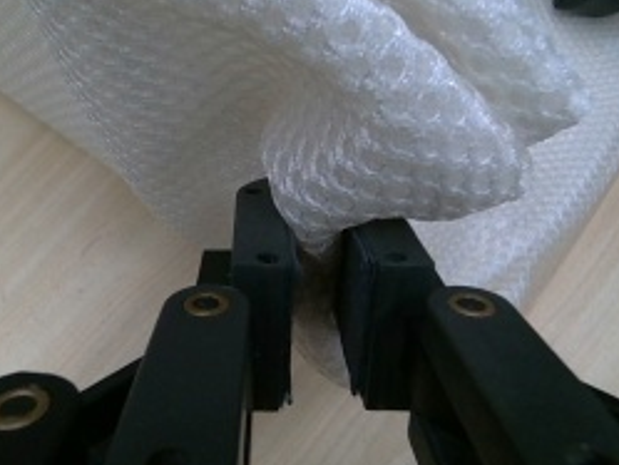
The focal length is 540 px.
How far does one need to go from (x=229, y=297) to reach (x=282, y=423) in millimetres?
101

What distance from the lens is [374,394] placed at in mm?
85

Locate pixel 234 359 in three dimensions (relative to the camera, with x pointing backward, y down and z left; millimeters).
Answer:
(-63, 15, 9)

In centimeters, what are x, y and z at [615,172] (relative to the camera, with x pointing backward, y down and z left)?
(-19.8, -2.1, -10.8)

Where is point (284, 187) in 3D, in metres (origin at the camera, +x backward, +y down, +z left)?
(-0.094, -0.008, 0.004)

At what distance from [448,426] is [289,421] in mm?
97

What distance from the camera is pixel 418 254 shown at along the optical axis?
3.26 inches

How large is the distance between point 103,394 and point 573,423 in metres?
0.052

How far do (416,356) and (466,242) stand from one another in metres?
0.098

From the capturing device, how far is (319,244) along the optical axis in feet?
0.316

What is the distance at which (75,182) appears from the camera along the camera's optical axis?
0.184 m

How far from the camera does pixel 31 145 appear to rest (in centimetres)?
18.7

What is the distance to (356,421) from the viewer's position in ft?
0.539

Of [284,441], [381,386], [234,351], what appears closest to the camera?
[234,351]

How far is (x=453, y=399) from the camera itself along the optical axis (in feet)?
0.217

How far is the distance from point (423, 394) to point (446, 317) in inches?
0.55

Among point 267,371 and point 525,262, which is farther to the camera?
point 525,262

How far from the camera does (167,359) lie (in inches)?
2.44

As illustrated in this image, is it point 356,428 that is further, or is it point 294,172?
point 356,428

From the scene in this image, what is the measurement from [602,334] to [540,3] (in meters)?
0.128

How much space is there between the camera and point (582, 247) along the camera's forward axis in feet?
0.620

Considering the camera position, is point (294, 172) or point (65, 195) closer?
point (294, 172)

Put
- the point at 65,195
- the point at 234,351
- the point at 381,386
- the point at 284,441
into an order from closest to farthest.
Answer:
1. the point at 234,351
2. the point at 381,386
3. the point at 284,441
4. the point at 65,195
